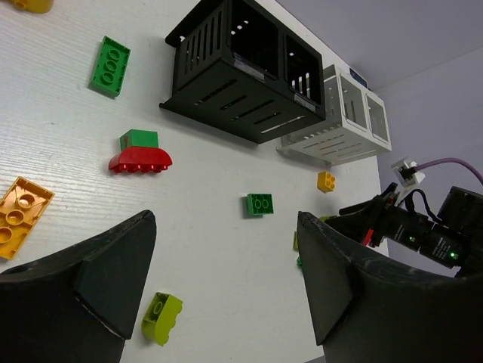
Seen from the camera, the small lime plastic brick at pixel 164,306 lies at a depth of 12.2 inches.
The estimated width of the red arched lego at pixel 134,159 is 1.0 inches.
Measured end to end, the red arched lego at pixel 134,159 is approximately 2.6 inches.
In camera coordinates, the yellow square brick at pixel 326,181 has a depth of 23.5 inches.
